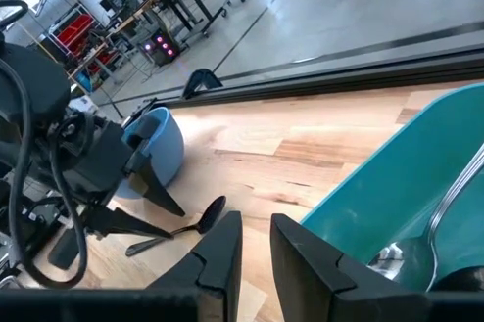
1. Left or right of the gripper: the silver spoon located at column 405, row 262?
Right.
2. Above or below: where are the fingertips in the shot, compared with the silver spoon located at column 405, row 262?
Above.
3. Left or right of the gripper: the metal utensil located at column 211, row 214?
Left.
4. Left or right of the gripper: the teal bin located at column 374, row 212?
Right.
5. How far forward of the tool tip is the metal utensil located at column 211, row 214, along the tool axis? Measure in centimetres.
Approximately 21.2 cm.
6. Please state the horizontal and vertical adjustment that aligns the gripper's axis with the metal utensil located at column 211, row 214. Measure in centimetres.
Left: 2.9 cm, then down: 11.0 cm.
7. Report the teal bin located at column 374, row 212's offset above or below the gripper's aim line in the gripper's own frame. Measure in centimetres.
Down: 3.6 cm.
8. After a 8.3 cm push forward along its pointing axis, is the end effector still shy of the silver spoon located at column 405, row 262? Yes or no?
No.
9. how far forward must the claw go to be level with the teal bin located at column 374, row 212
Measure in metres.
Approximately 0.078 m.
